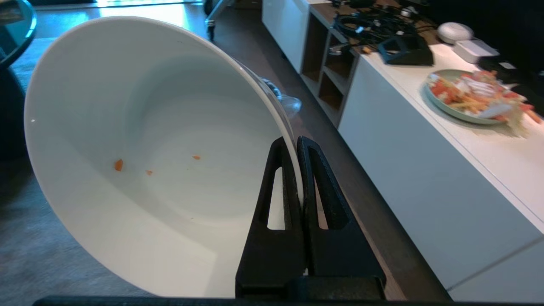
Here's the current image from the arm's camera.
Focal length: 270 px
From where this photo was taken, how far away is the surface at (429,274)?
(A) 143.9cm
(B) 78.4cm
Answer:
B
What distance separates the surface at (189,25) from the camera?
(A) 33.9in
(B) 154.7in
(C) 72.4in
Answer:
C
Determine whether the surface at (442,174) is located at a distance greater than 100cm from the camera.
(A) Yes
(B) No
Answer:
B
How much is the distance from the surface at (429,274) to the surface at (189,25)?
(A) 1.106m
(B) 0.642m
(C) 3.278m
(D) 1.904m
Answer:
D
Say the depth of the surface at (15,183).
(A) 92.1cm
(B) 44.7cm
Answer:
A
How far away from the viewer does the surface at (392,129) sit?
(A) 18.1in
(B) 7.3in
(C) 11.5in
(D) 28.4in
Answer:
D
